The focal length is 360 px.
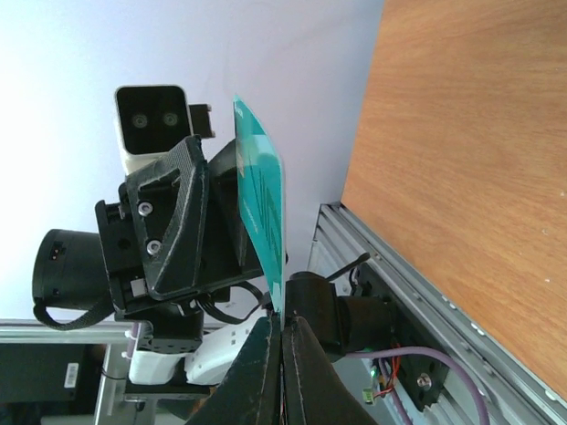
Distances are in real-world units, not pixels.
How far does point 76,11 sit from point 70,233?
42.6 cm

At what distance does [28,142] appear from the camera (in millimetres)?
571

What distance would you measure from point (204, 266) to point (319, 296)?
21.5 cm

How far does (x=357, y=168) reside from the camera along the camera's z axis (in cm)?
56.7

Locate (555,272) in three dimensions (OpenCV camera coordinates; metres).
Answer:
(0.186, 0.041, 0.246)

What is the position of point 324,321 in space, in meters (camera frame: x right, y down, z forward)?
(0.042, 0.111, 0.366)

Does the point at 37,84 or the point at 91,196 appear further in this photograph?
the point at 91,196

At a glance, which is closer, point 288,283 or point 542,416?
point 542,416

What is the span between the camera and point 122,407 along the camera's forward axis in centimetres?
78.3

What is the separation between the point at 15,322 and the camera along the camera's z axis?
0.69 meters

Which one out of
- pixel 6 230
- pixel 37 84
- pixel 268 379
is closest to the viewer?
pixel 268 379

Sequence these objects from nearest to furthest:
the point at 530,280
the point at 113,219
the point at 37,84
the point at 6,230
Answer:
the point at 113,219, the point at 530,280, the point at 37,84, the point at 6,230

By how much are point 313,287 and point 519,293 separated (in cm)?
18.6

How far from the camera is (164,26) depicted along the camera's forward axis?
54.3cm

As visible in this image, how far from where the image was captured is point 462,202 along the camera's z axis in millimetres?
336

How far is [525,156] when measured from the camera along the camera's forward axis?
27.5 centimetres

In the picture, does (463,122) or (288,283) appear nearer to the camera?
(463,122)

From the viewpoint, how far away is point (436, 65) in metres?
0.39

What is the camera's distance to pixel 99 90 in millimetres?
559

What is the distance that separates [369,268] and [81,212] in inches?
19.73

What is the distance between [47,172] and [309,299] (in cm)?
50.3

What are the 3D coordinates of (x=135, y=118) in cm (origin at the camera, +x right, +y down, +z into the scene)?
(-8.7, -5.6, 21.0)

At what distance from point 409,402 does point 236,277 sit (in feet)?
0.97
